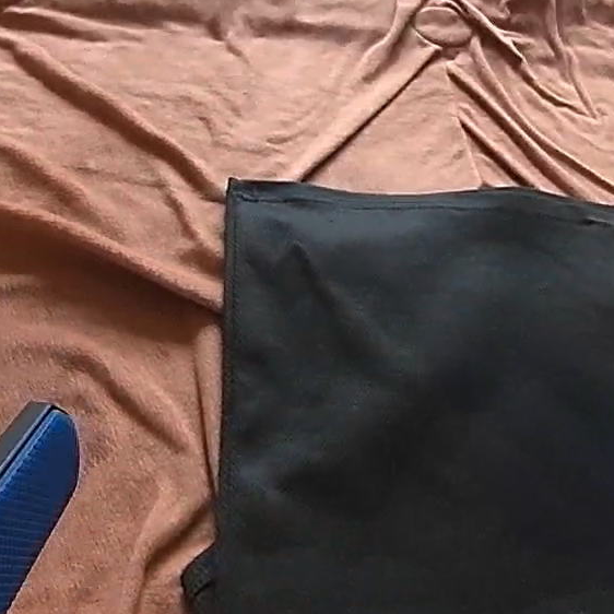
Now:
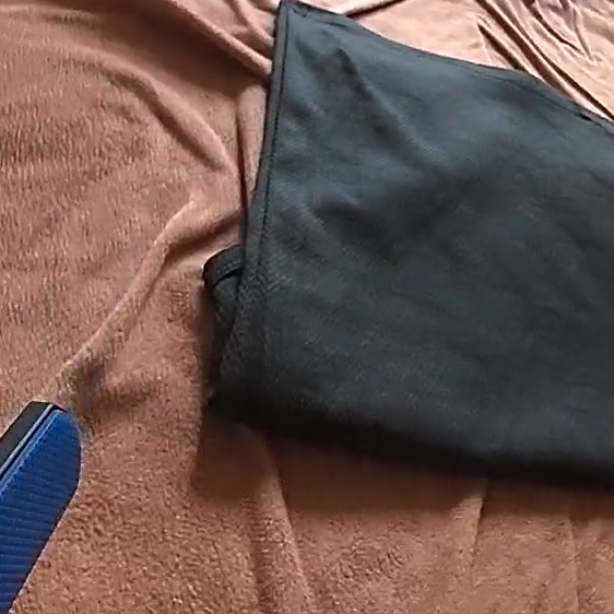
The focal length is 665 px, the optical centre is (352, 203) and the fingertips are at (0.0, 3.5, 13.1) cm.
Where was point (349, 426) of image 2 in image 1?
out of view
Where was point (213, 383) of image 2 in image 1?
out of view
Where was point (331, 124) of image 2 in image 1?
[293, 354]
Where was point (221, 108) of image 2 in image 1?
[177, 364]
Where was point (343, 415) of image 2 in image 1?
out of view
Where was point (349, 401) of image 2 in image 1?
out of view
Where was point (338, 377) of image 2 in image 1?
out of view
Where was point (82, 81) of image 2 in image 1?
[34, 373]
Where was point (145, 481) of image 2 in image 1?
out of view
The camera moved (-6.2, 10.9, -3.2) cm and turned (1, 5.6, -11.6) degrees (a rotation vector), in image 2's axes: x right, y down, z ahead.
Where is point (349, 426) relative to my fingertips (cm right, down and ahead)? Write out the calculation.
In image 1: out of view, so can't triangulate
Depth by eye ≈ 21.9 cm
Right of the camera ≈ -0.1 cm
Down from the camera ≈ 7.7 cm
From the fingertips = (right, down, depth) - fingertips = (-0.1, 7.7, 21.9) - (0.0, 3.5, 13.1) = (-0.1, 4.2, 8.8) cm
If I closed now, would that point be between the fingertips? no
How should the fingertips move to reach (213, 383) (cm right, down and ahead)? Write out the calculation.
In image 1: out of view, so can't triangulate
Depth by eye ≈ 21.8 cm
Right of the camera ≈ -4.8 cm
Down from the camera ≈ 6.2 cm
From the fingertips = (right, down, depth) - fingertips = (-4.8, 6.2, 21.8) - (0.0, 3.5, 13.1) = (-4.8, 2.7, 8.7) cm
If I closed now, would that point be between the fingertips? no
